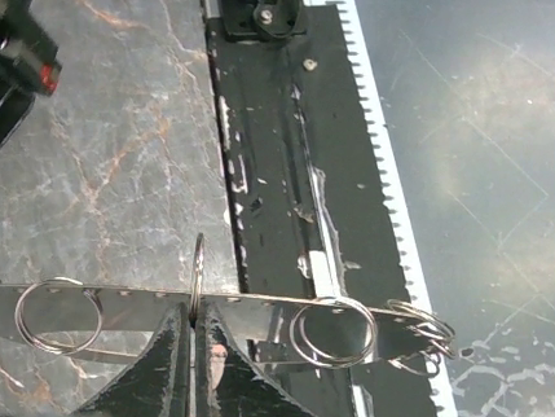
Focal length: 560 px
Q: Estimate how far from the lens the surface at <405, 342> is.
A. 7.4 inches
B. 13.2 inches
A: A
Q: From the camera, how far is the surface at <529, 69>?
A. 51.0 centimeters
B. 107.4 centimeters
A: A
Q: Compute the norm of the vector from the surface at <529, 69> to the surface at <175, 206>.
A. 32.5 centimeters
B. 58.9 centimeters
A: A
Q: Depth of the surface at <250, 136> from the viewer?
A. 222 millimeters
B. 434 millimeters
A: B
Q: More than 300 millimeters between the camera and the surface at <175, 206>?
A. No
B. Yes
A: B
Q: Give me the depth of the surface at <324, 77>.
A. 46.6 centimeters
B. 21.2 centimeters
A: A
